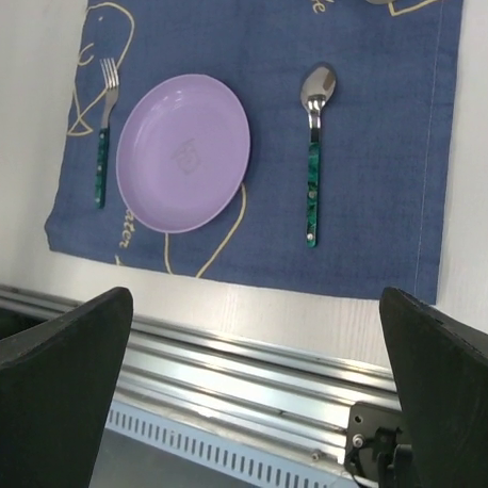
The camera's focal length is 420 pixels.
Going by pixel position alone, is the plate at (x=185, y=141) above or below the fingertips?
above
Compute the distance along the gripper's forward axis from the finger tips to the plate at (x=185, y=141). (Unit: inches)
14.2 in
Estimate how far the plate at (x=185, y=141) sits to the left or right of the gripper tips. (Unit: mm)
left 98 mm
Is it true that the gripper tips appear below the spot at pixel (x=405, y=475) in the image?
no
